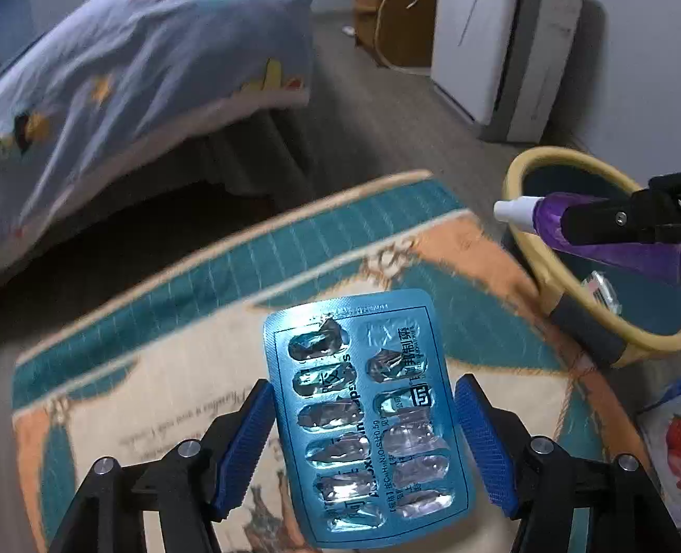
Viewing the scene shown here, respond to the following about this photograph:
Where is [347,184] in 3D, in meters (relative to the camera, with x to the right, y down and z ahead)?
(0.012, -0.195, 0.666)

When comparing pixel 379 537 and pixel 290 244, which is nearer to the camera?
pixel 379 537

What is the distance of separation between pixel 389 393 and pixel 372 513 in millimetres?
44

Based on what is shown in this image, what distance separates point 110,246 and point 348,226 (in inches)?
26.16

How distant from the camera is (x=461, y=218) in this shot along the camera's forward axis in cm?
26.3

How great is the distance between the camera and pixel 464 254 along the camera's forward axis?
242 millimetres

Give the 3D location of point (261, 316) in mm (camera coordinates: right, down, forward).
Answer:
(-57, 28, 228)

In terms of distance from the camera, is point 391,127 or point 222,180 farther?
point 391,127

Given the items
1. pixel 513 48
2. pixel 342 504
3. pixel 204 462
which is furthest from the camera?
pixel 513 48

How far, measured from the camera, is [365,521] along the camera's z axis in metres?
0.085

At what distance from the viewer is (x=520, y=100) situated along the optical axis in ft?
2.164

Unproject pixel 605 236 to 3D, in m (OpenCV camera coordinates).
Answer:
(0.107, -0.019, 0.098)

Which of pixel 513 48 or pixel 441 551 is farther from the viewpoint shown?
pixel 513 48

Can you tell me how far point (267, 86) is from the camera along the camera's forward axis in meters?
0.301

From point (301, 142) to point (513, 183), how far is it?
36.4cm

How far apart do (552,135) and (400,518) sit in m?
1.055

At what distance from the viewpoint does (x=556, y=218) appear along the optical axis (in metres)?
0.134

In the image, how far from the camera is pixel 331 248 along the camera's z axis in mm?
255

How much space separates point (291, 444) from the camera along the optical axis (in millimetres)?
103

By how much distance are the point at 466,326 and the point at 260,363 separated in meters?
0.144

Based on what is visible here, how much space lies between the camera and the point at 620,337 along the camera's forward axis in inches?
6.32

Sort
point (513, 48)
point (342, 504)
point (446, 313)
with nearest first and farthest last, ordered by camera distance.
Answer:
point (342, 504), point (446, 313), point (513, 48)

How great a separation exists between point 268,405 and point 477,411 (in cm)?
6.8
